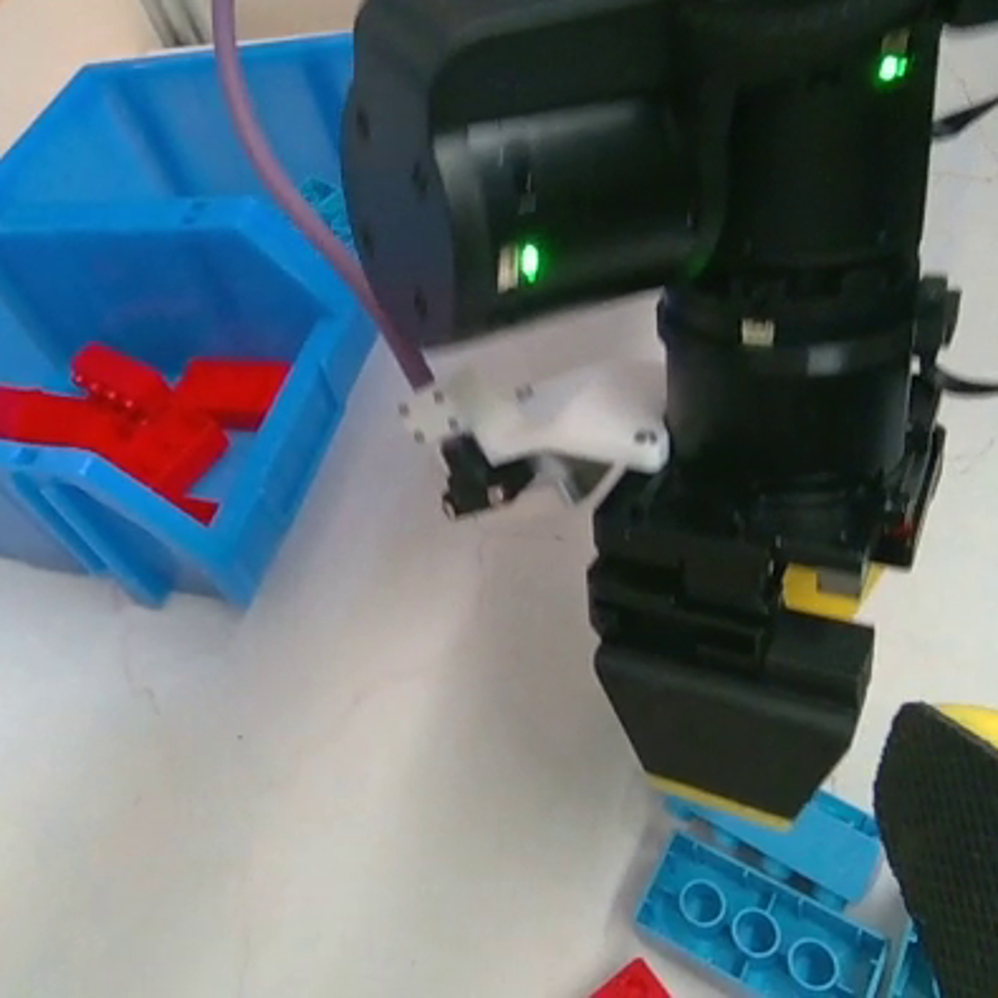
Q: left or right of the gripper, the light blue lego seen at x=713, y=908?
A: right
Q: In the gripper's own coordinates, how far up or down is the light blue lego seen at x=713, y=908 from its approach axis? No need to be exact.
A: down 8 in
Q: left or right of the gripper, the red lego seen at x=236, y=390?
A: left
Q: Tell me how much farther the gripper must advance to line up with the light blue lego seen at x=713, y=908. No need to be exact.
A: 5 in
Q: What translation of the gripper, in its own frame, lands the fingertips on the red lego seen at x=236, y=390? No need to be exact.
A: left 3 in, down 6 in, forward 16 in
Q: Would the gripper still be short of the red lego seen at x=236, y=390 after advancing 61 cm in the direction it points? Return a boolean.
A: false
